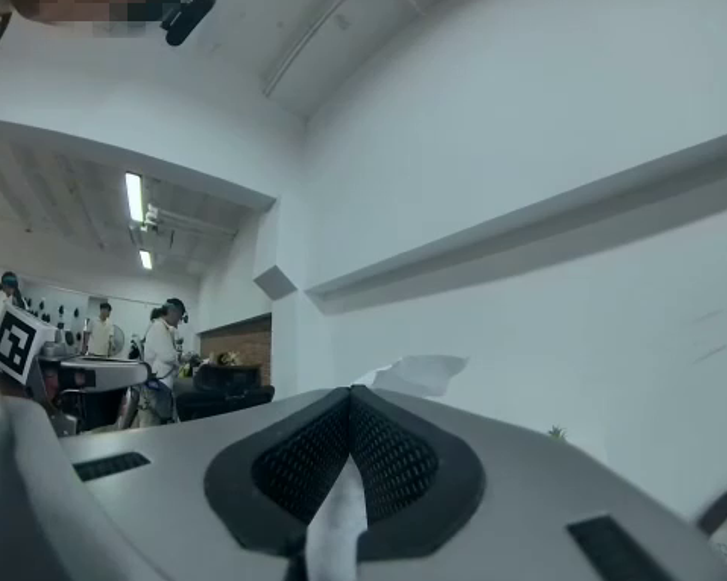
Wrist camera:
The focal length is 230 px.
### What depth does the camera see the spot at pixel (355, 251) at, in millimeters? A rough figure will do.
About 1057mm.

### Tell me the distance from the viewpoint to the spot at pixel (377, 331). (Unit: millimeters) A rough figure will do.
About 1119mm.

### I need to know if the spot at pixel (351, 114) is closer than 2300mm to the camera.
Yes.

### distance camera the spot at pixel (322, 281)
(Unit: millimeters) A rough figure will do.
About 1222mm.

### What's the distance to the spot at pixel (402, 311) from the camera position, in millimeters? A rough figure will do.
About 1029mm.

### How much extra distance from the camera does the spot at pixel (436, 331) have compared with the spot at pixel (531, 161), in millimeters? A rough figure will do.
About 355mm.

